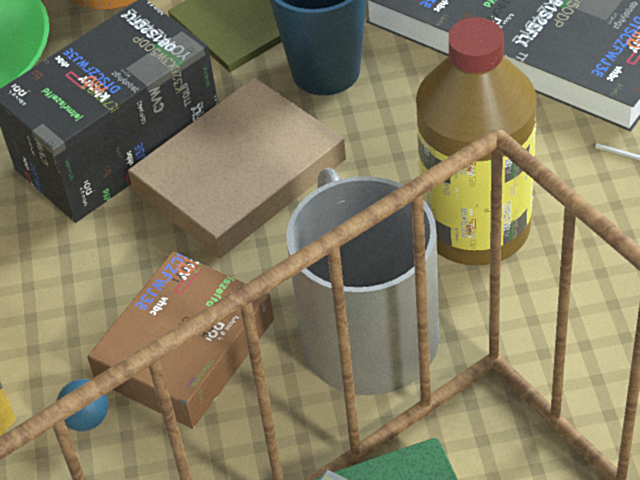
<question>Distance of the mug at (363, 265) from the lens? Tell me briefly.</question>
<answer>Maybe 93.2 cm.</answer>
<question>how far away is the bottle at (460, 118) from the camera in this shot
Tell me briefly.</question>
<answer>Roughly 86.6 cm from the viewpoint.</answer>
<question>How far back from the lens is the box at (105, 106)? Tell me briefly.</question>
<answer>96.2 cm.</answer>
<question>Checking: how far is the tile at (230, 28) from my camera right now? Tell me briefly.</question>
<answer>109.1 cm or so.</answer>
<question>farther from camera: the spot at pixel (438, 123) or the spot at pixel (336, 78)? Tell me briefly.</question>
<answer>The spot at pixel (336, 78).</answer>
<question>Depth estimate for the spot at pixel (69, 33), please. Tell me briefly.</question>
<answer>111.1 cm or so.</answer>
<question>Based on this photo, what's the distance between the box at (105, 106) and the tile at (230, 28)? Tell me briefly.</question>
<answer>Estimated: 16.0 cm.</answer>
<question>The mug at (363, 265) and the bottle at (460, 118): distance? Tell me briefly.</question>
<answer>Somewhere around 11.7 cm.</answer>
